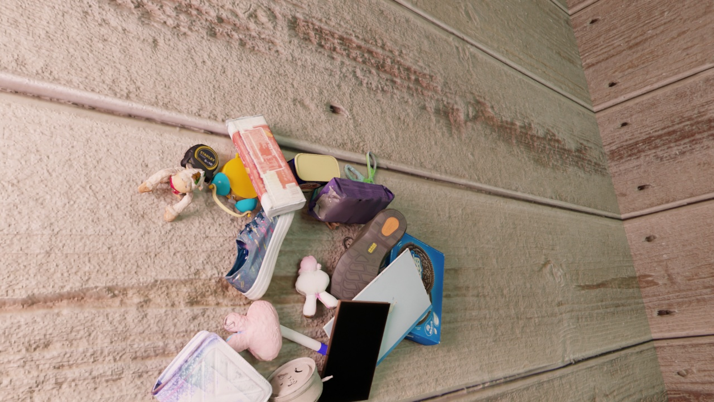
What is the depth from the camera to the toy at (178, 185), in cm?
86.2
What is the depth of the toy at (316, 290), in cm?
104.0
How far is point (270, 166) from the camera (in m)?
0.953
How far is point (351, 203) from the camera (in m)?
1.085
